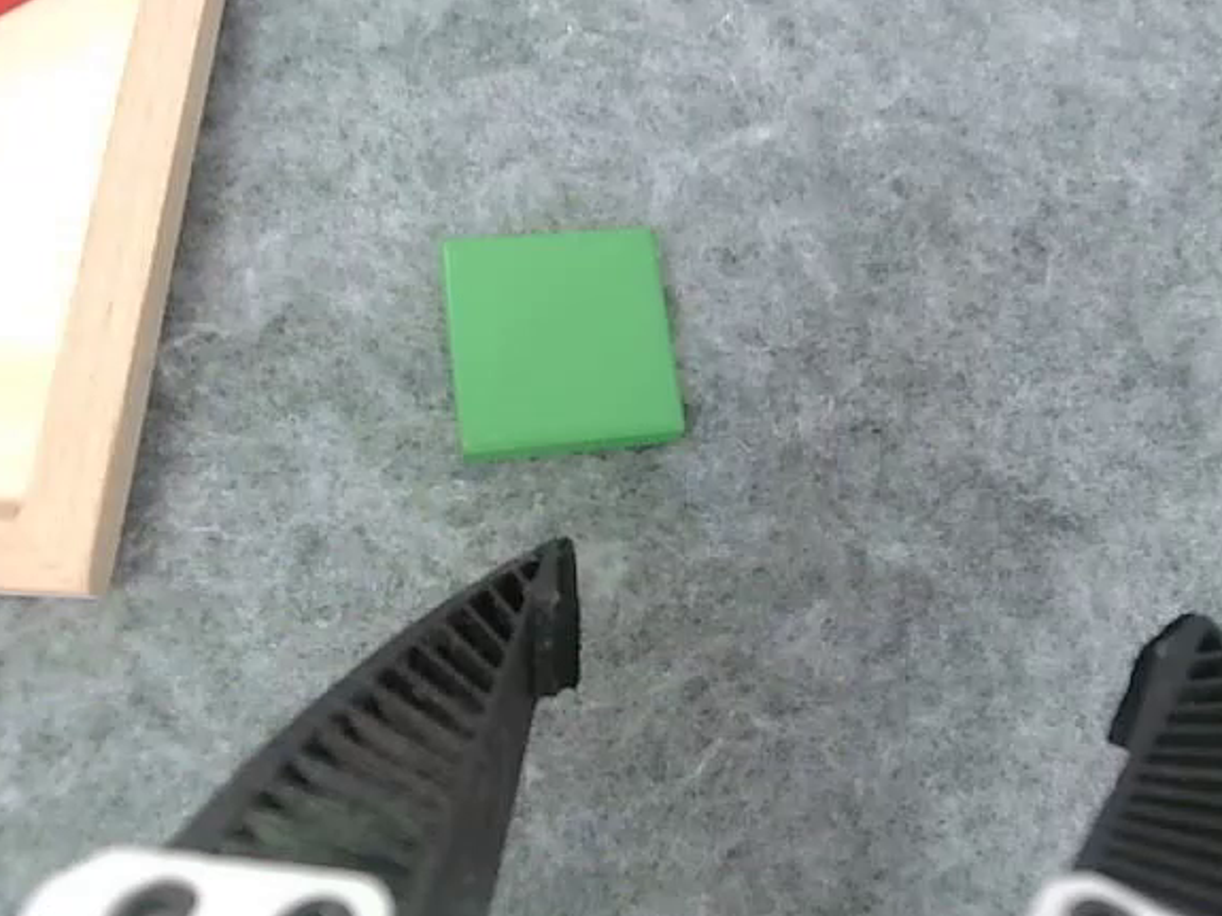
Operator: Could a parallel gripper set to 0.022 m close around the green square? (Y/N)
Robot: N.
Operator: How far does the tray lie from the point of view of this shot, in m? Reply in plain English.
Robot: I'd estimate 0.145 m.
